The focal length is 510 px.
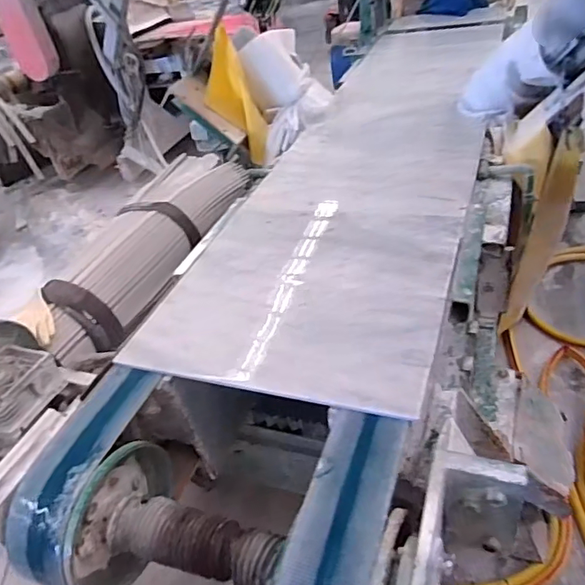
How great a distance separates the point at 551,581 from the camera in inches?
50.35

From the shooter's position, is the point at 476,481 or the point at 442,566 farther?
the point at 476,481

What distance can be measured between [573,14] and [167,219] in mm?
1227

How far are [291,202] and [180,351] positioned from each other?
0.585 meters

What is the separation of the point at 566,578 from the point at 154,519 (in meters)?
1.073

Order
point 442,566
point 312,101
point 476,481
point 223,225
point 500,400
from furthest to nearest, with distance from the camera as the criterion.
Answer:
point 312,101, point 223,225, point 500,400, point 476,481, point 442,566

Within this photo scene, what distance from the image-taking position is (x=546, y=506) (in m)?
1.159

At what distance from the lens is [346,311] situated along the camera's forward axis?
103.6cm

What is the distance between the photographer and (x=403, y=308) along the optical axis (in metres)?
1.012

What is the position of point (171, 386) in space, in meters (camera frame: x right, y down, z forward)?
(-0.237, 0.182, 0.994)

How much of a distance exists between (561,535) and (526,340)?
2.667 feet

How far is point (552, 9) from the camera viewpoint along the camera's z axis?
1.392m

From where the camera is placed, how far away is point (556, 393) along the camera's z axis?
185.9 centimetres

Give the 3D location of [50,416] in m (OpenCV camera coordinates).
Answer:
(-0.469, 0.239, 0.985)

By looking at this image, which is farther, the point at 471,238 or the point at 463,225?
the point at 463,225

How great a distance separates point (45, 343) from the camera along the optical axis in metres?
1.259

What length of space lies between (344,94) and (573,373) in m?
1.415

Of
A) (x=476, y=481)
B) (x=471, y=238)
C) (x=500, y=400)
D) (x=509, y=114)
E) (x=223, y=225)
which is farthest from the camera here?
(x=509, y=114)

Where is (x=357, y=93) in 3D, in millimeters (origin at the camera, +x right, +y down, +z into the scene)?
(269, -823, 2119)

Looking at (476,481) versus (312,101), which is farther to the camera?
(312,101)

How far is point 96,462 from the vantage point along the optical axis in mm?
859

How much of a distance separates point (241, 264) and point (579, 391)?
1367 millimetres

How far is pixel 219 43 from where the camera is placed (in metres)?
1.761
